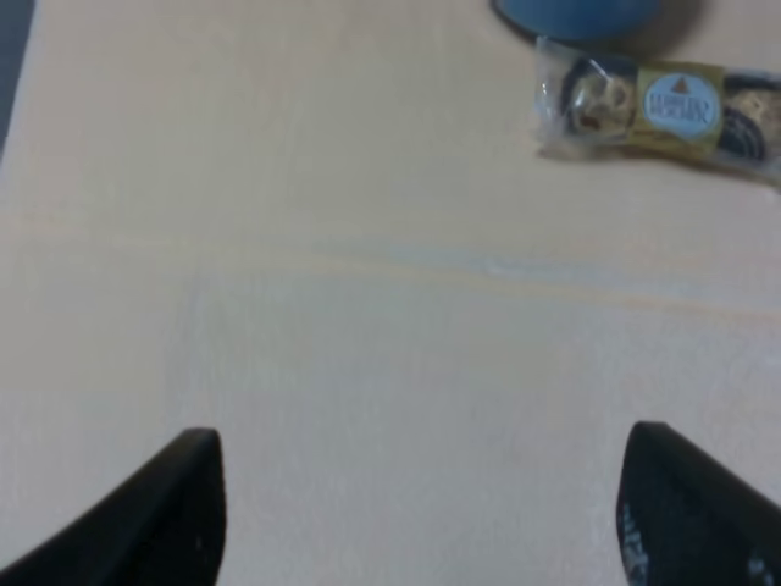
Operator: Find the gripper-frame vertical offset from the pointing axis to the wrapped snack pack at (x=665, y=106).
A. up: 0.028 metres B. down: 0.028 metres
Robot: A. up: 0.028 metres
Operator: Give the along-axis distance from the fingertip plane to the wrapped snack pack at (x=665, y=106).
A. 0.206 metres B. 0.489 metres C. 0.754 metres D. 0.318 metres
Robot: A. 0.206 metres
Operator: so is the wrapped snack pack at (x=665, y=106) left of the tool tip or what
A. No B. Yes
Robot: A. No
